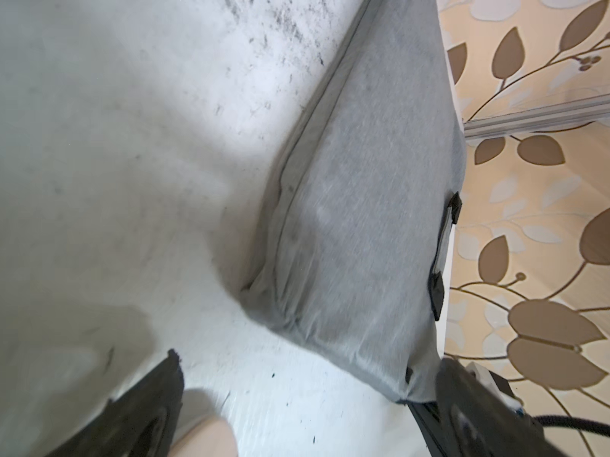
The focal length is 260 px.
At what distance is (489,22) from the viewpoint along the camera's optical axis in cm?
45.6

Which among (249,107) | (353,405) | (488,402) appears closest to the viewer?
(488,402)

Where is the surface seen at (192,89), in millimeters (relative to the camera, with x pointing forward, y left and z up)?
(113, 50, 57)

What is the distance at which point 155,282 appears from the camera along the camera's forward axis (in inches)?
4.12

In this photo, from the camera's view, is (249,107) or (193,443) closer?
(193,443)

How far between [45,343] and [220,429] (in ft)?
0.266

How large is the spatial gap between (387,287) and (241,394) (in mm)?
125

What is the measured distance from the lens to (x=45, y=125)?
0.261 feet

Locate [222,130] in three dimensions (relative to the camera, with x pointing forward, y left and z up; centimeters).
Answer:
(12.5, 4.0, 4.5)

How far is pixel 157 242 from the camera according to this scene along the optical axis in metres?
0.105

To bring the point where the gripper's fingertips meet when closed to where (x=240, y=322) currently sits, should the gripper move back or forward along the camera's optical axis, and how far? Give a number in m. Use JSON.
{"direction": "forward", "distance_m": 0.041}

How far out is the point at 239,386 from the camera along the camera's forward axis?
0.138m

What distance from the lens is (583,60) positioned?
0.475 metres

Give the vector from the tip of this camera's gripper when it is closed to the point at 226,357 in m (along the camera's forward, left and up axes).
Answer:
(0.036, 0.042, -0.011)

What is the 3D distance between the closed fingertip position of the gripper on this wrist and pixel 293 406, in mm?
98

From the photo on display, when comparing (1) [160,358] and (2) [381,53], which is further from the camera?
(2) [381,53]

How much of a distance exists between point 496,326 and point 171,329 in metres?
0.655

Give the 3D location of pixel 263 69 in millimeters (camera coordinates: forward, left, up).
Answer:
(143, 23, 83)

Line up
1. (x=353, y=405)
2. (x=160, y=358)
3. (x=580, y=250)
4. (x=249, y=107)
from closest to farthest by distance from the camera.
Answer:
(x=160, y=358) → (x=249, y=107) → (x=353, y=405) → (x=580, y=250)

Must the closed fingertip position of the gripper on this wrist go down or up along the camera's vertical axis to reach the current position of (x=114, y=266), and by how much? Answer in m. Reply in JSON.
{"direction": "up", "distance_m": 0.037}

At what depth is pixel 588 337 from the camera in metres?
0.457

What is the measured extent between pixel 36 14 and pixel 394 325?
25.4 centimetres

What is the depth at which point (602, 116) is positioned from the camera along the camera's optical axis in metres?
0.534

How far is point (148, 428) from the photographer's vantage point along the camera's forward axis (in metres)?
0.081

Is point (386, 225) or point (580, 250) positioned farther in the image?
point (580, 250)

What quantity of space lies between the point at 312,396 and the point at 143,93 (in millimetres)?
197

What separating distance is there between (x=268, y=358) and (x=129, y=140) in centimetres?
12.6
